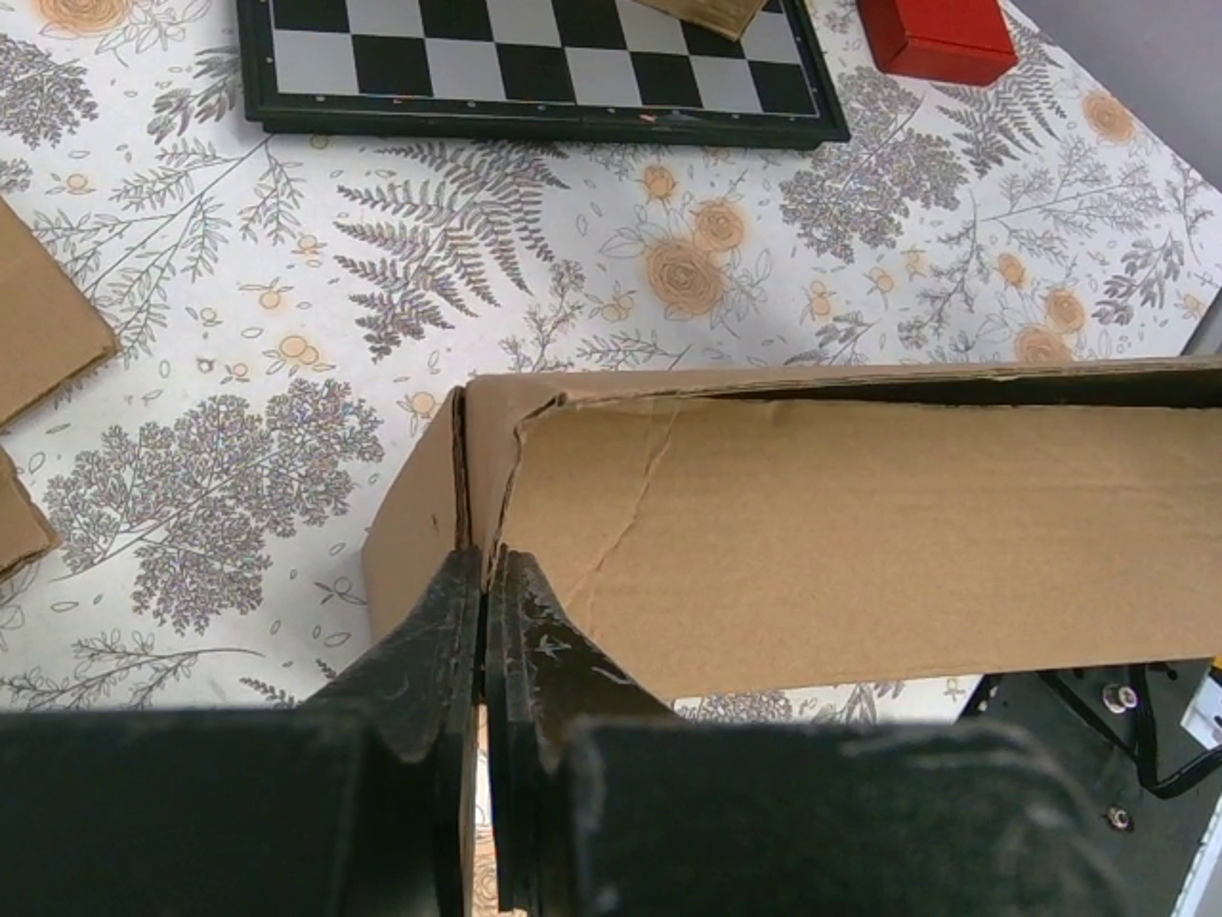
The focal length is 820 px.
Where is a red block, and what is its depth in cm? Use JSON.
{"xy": [940, 39], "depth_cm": 48.7}
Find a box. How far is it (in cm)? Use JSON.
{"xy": [810, 526], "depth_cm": 18.6}
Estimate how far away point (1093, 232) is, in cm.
50.2
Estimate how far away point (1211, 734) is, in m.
0.399
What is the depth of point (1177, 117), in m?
0.549
